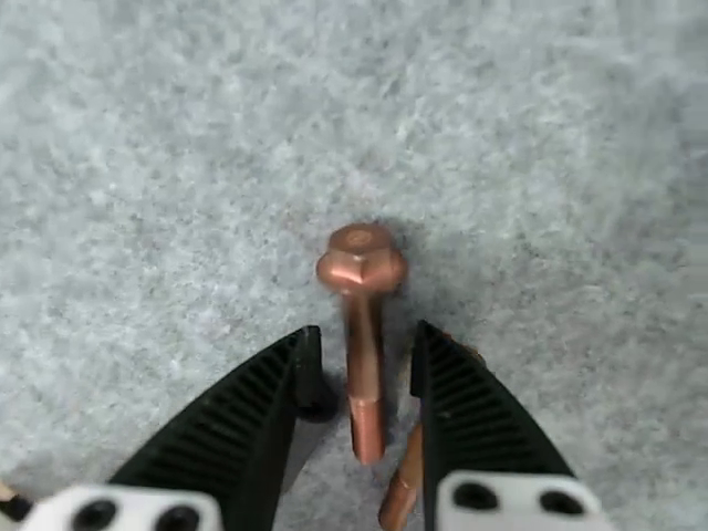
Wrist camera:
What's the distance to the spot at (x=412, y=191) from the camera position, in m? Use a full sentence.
Along the camera's viewing axis, the spot at (x=412, y=191) is 0.120m out.
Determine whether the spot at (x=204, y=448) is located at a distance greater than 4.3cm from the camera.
Yes.
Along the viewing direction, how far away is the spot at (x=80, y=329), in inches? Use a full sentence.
The camera is separated from the spot at (x=80, y=329) by 6.0in.
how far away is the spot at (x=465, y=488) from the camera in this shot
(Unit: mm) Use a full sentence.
The spot at (x=465, y=488) lies at roughly 77mm from the camera.
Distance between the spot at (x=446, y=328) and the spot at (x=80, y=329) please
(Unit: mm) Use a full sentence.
The spot at (x=446, y=328) and the spot at (x=80, y=329) sit about 108mm from each other.
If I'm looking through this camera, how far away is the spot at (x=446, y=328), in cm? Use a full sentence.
Seen from the camera, the spot at (x=446, y=328) lies at a depth of 13.6cm.
